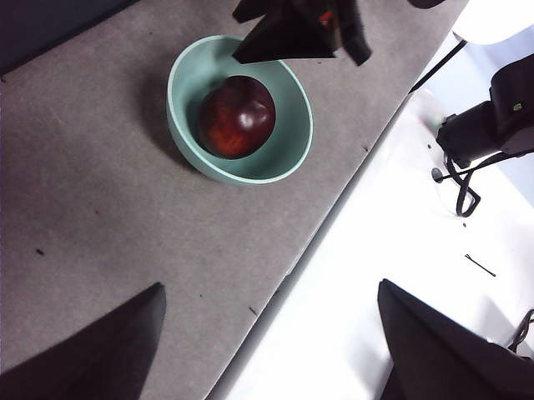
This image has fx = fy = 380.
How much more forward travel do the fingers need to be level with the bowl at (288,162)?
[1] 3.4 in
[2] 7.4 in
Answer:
2
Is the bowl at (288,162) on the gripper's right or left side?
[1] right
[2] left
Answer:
1
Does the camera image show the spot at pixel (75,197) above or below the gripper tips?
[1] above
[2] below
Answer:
1
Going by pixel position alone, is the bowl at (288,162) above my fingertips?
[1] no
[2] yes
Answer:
2
